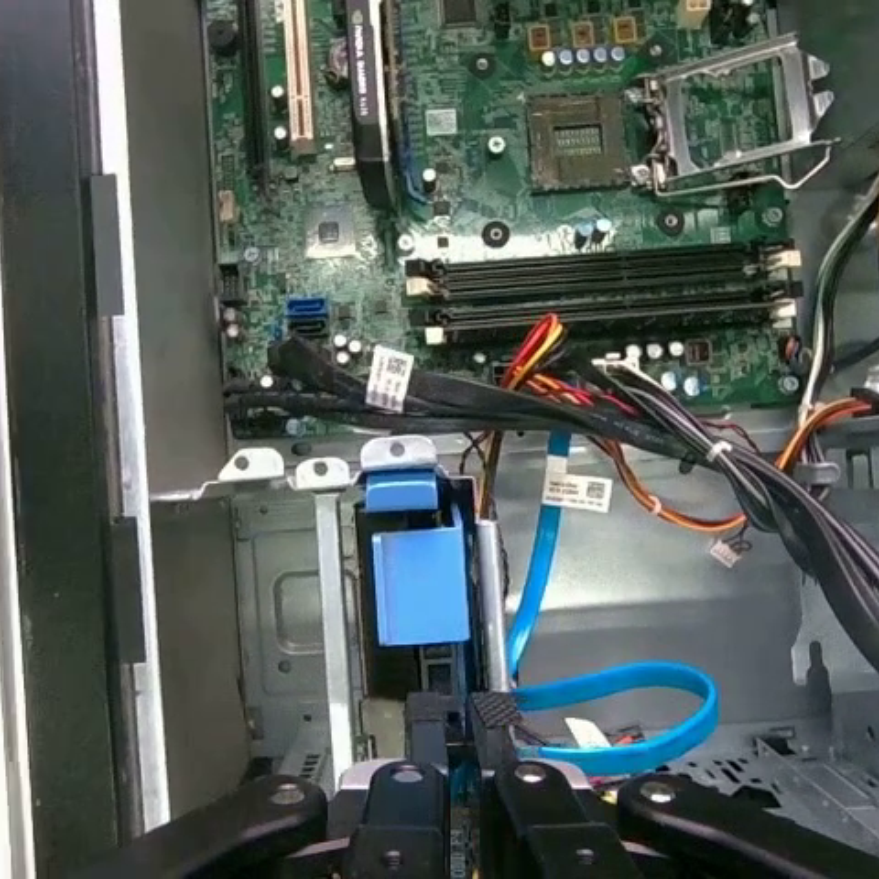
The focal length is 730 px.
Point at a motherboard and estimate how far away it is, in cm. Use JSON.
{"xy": [436, 165], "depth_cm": 31.2}
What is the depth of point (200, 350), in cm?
27.7
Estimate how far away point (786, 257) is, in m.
0.289
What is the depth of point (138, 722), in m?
0.157
